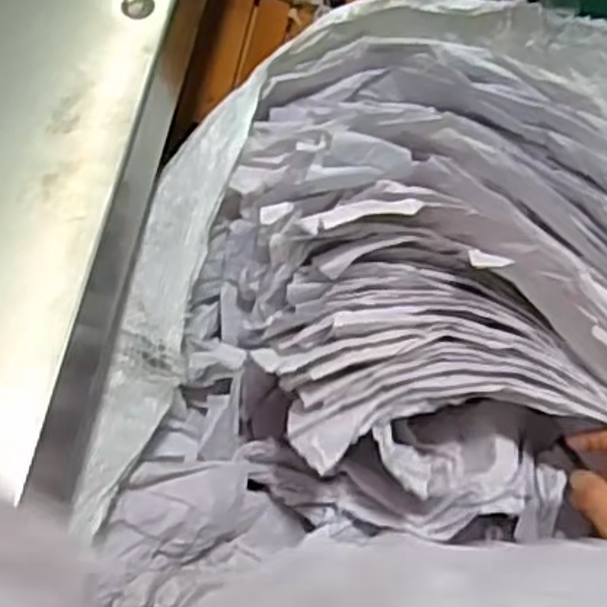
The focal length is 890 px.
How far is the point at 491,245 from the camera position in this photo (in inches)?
21.40

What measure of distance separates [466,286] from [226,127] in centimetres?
18.4

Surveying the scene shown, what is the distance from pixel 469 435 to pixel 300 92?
0.27 meters

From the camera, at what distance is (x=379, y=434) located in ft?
1.79

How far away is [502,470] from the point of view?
0.59 metres

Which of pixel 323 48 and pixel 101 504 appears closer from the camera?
pixel 101 504

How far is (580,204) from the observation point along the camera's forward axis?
1.887ft

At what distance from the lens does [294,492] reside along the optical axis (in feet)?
2.11

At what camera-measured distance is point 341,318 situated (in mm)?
533

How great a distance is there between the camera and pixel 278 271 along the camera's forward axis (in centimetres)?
57.1

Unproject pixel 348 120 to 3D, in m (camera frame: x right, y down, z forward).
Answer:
(0.029, -0.116, 0.561)

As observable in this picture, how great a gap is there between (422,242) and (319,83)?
5.16 inches

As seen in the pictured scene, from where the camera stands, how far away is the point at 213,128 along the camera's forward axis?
1.870 feet

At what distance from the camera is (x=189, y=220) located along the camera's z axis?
1.814ft

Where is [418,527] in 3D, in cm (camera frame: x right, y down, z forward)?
(8.0, 15.5, 61.7)

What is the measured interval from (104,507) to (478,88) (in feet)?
1.15

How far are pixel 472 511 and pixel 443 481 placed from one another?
1.34 inches

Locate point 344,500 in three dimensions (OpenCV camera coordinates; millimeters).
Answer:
(29, 142, 643)

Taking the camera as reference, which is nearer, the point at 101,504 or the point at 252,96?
the point at 101,504

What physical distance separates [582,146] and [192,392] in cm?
31.5
